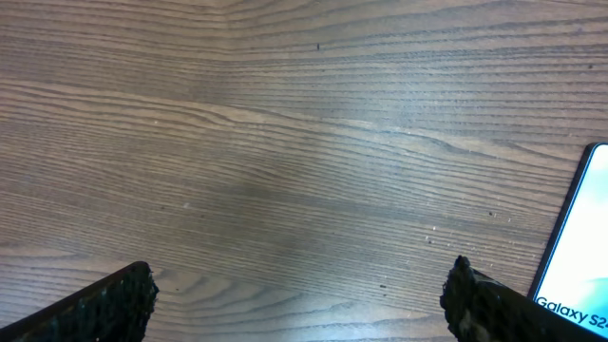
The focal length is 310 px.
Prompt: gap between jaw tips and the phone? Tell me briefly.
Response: Distance is 290 mm.

